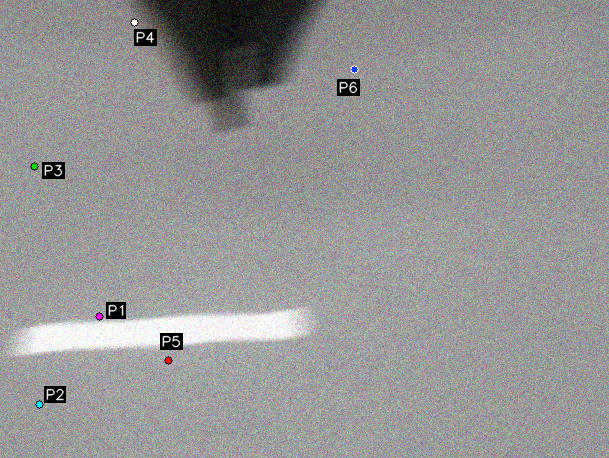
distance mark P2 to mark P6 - 163 mm
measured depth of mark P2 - 305 mm
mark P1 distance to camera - 306 mm
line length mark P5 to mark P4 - 118 mm
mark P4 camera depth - 289 mm
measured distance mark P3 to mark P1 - 57 mm
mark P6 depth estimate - 302 mm
